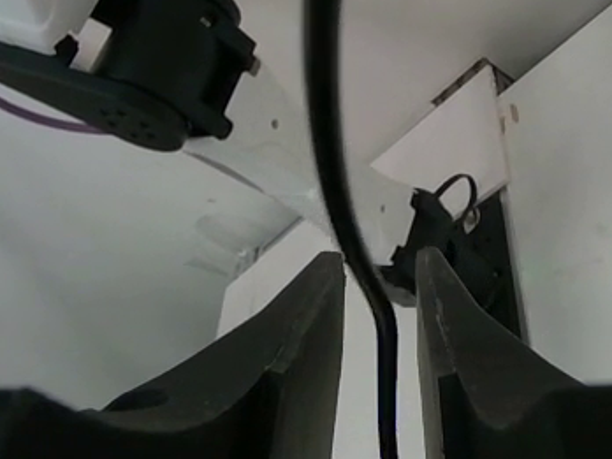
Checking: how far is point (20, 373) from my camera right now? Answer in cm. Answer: It's roughly 151.2 centimetres from the lens.
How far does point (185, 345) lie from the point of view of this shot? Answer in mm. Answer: Roughly 1432 millimetres.
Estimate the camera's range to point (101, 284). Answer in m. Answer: Point (101, 284) sits about 1.285 metres away.
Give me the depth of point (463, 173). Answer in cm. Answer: Maybe 74.5 centimetres.
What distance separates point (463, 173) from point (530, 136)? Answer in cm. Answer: Approximately 9.3 centimetres.
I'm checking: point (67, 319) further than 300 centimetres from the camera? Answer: No
